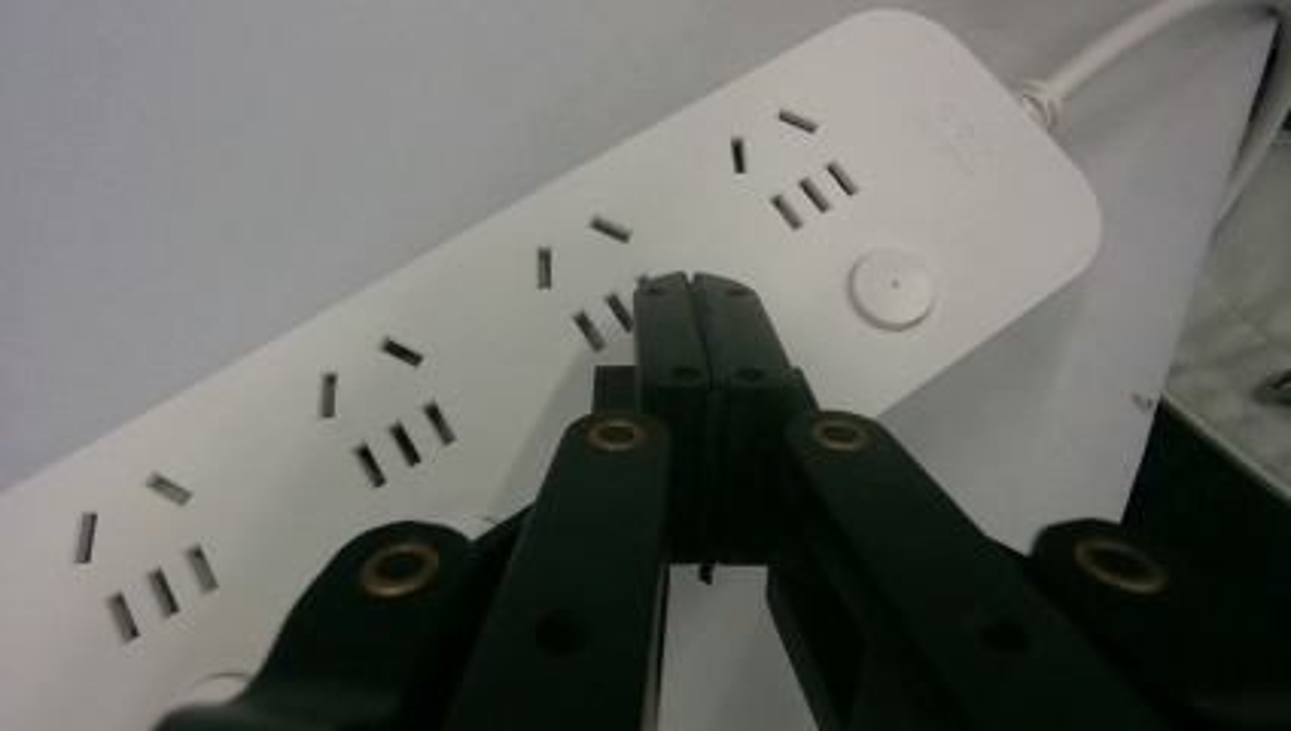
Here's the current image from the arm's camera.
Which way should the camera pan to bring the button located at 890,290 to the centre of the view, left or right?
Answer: Right.
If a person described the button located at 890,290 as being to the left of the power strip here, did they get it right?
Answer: No.
